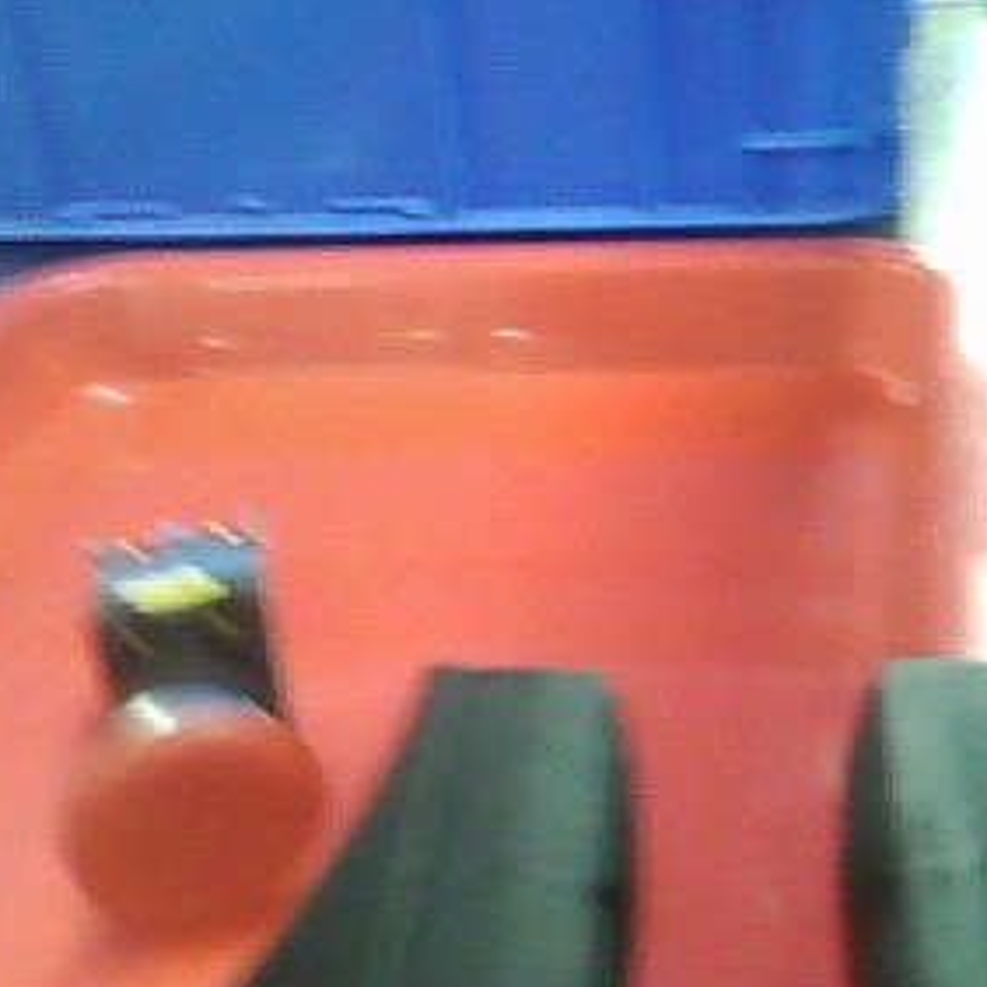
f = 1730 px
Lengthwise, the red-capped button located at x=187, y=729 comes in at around 68 millimetres.
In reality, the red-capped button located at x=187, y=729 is 31 millimetres wide.
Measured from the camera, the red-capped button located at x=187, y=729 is 259 millimetres away.
